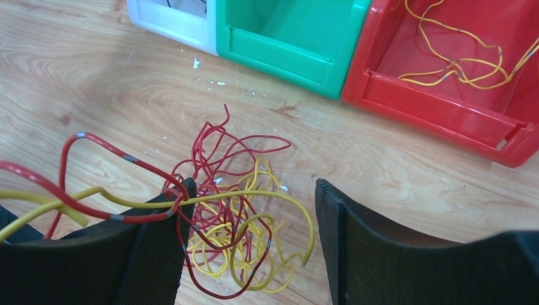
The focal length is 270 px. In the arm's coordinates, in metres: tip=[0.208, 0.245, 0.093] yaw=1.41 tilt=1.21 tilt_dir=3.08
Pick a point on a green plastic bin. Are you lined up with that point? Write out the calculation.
Green plastic bin: at (296, 33)
Going straight down, the gripper lands at: (285, 206)
Error right in the image ≈ 0.016 m
Error up in the image ≈ 0.165 m
Image right, in the arm's axes = (cos(yaw), sin(yaw)) = (cos(1.41), sin(1.41)) = (0.160, 0.987)
Image up, in the arm's axes = (-sin(yaw), cos(yaw)) = (-0.987, 0.160)
Move = error right · image right + error up · image up = 0.016 · (0.160, 0.987) + 0.165 · (-0.987, 0.160) = (-0.160, 0.042) m
Target = tip + move = (0.208, 0.245) + (-0.160, 0.042) = (0.048, 0.287) m
Length of the move = √((-0.160)² + 0.042²) = 0.165 m
Lined up (within 0.02 m)? 0.165 ≥ 0.02, so no
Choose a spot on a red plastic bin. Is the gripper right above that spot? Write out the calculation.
Red plastic bin: at (485, 120)
Going straight down, the gripper lands at: (285, 206)
Error right in the image ≈ 0.135 m
Error up in the image ≈ 0.042 m
Image right, in the arm's axes = (cos(yaw), sin(yaw)) = (cos(1.41), sin(1.41)) = (0.160, 0.987)
Image up, in the arm's axes = (-sin(yaw), cos(yaw)) = (-0.987, 0.160)
Move = error right · image right + error up · image up = 0.135 · (0.160, 0.987) + 0.042 · (-0.987, 0.160) = (-0.020, 0.140) m
Target = tip + move = (0.208, 0.245) + (-0.020, 0.140) = (0.188, 0.385) m
Length of the move = √((-0.020)² + 0.140²) = 0.141 m
Lined up (within 0.02 m)? 0.141 ≥ 0.02, so no
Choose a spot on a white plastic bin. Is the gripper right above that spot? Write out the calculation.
White plastic bin: at (180, 22)
Going straight down, the gripper lands at: (285, 206)
Error right in the image ≈ -0.088 m
Error up in the image ≈ 0.168 m
Image right, in the arm's axes = (cos(yaw), sin(yaw)) = (cos(1.41), sin(1.41)) = (0.160, 0.987)
Image up, in the arm's axes = (-sin(yaw), cos(yaw)) = (-0.987, 0.160)
Move = error right · image right + error up · image up = -0.088 · (0.160, 0.987) + 0.168 · (-0.987, 0.160) = (-0.180, -0.060) m
Target = tip + move = (0.208, 0.245) + (-0.180, -0.060) = (0.028, 0.185) m
Length of the move = √((-0.180)² + (-0.060)²) = 0.190 m
Lined up (within 0.02 m)? 0.190 ≥ 0.02, so no
